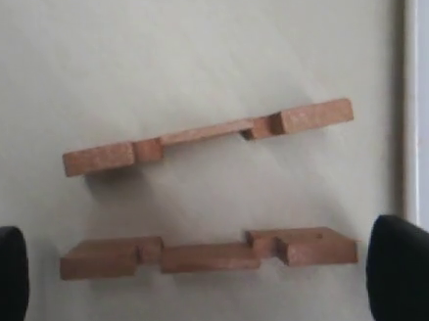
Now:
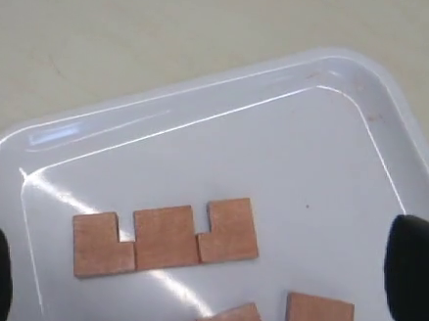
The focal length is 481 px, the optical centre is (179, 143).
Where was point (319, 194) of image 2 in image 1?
out of view
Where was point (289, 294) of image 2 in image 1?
out of view
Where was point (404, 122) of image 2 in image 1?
out of view
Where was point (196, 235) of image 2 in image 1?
out of view
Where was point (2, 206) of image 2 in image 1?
out of view
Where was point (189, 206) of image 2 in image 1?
out of view
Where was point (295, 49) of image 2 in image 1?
out of view
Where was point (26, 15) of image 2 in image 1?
out of view
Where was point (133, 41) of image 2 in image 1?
out of view
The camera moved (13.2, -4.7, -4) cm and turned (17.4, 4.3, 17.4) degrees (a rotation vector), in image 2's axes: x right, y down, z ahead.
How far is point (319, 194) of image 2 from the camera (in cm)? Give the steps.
Match in image 1: out of view, so can't triangulate
Depth by eye: about 21.6 cm
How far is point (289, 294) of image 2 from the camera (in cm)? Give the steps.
Match in image 1: out of view, so can't triangulate
Depth by eye: about 19.9 cm
